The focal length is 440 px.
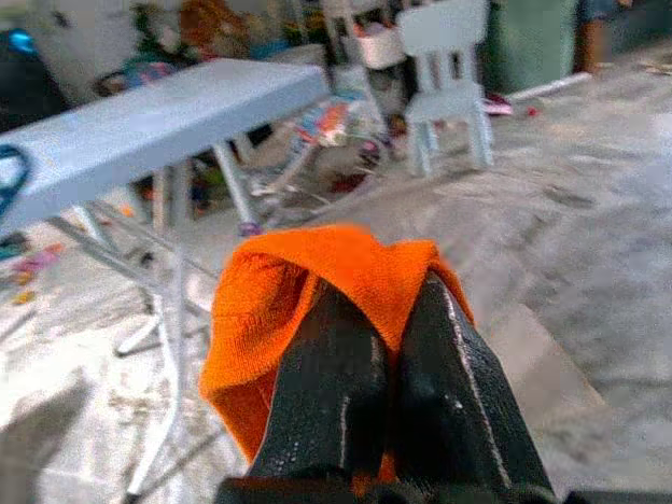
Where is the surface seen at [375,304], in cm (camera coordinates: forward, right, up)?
(6.6, 0.6, -0.8)

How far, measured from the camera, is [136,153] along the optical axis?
0.60 metres

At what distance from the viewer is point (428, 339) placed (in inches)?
2.46

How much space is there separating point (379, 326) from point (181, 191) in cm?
80.7

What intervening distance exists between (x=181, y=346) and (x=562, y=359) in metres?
0.82

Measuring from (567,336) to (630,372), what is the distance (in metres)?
0.14

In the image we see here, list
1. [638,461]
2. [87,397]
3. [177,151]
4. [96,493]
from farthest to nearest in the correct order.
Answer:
[87,397], [96,493], [638,461], [177,151]

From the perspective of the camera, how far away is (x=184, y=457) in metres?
1.01

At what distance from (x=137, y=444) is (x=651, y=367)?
116.5cm

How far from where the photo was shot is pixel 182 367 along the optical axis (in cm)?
94.8

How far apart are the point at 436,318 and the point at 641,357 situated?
1.07 m

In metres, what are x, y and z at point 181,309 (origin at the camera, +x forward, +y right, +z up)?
(0.898, -0.317, -0.118)

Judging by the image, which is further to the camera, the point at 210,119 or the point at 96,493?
the point at 96,493

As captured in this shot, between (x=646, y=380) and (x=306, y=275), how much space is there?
40.74 inches

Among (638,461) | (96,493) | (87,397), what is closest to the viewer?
(638,461)

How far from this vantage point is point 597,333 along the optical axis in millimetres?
982

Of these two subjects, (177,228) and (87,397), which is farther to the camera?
(87,397)

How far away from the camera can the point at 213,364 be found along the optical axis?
9.1 cm

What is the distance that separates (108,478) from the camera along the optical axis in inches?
40.27

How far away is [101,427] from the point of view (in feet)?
3.79

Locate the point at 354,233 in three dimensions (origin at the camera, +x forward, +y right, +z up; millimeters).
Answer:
(79, 3, 3)

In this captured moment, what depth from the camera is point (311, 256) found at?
0.07 metres

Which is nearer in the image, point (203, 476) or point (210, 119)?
point (210, 119)
